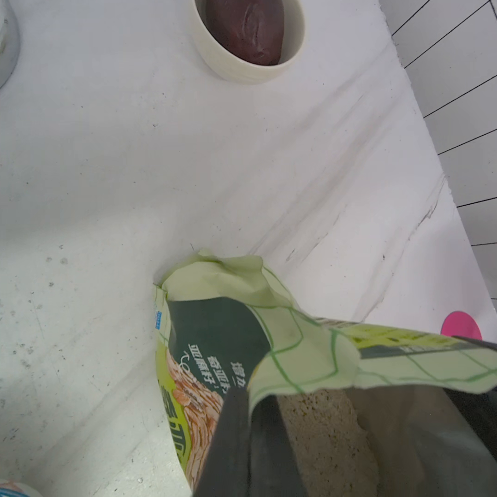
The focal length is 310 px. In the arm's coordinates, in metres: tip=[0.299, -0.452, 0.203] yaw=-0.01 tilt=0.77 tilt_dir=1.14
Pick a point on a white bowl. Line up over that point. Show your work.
White bowl: at (236, 69)
Going straight down, the gripper lands at: (174, 348)
Offset right in the picture ≈ 0.050 m
Offset up in the picture ≈ 0.209 m
Picture right, in the arm's axes = (cos(yaw), sin(yaw)) = (cos(-0.01), sin(-0.01)) = (1.000, -0.010)
Picture up, in the arm's axes = (-sin(yaw), cos(yaw)) = (0.010, 1.000)
Move = offset right · picture right + offset up · picture up = 0.050 · (1.000, -0.010) + 0.209 · (0.010, 1.000) = (0.052, 0.208) m
Target = tip + move = (0.299, -0.452) + (0.052, 0.208) = (0.351, -0.244) m
Distance to move = √(0.052² + 0.208²) = 0.214 m
Lined up to begin with (within 0.02 m)? 0.214 ≥ 0.02, so no
